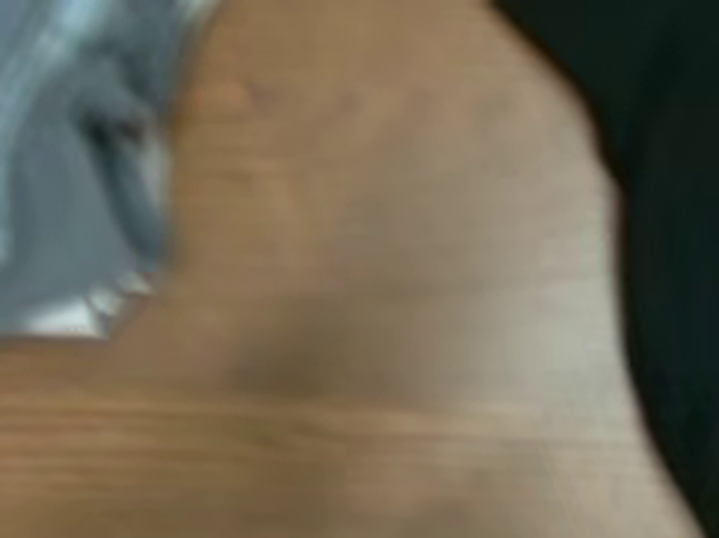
**How far is the spot at pixel (84,57) located from the spot at pixel (199,530)? I need it in centimetres.**
approximately 17.3 centimeters

**So how far away from us is the spot at pixel (622,110) in this picture? I need it in centimetres.**
approximately 36.5 centimeters

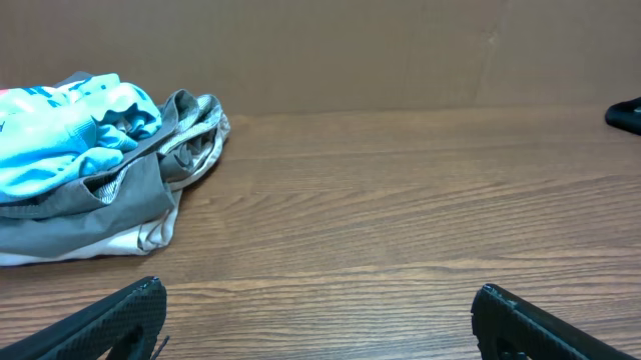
**How far is the spot at pixel (564,208) located from the spot at pixel (425,102)? I need it in centimetres.**
approximately 31.5 centimeters

**So how far away from us is the spot at pixel (572,196) in this picture? I need it in centimetres.**
approximately 39.5 centimeters

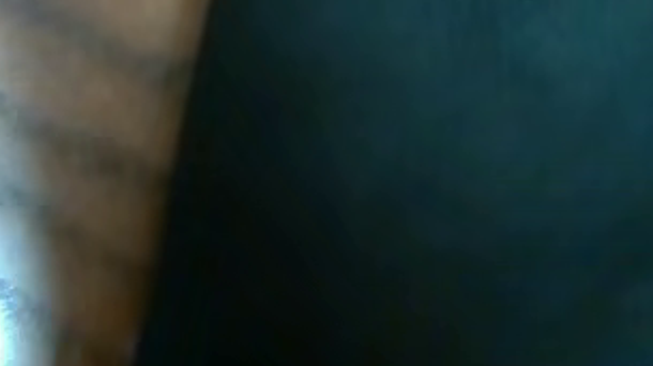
**How far is the spot at pixel (523,362) located from the spot at pixel (155,37)? I need it in centimetres.**
approximately 6.2 centimeters

**So how far away from us is the spot at pixel (568,251) in this picture? I need it in centimetres.**
approximately 9.1 centimeters

